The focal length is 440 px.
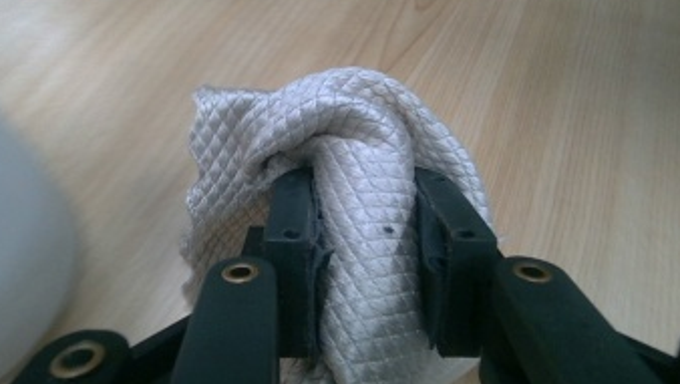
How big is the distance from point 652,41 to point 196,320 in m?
0.253

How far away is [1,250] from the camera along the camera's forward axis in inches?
5.02

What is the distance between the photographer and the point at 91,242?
0.133 m

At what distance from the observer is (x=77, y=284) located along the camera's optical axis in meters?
0.126

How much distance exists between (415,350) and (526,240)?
0.277ft

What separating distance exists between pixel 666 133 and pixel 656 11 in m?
0.089

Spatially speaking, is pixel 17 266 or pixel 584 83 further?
pixel 584 83

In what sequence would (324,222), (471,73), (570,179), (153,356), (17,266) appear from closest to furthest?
(153,356), (324,222), (17,266), (570,179), (471,73)

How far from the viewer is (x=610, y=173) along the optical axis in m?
0.172

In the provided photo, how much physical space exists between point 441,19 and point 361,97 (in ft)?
0.456

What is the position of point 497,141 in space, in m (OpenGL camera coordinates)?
(0.061, 0.020, -0.174)

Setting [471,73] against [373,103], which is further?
[471,73]

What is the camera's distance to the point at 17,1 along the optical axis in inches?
7.27

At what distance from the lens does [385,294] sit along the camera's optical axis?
0.082m

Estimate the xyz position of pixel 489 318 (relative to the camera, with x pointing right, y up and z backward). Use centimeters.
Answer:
(2.5, -2.1, -7.5)

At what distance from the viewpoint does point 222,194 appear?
0.323 feet

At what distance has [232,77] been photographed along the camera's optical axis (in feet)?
0.574
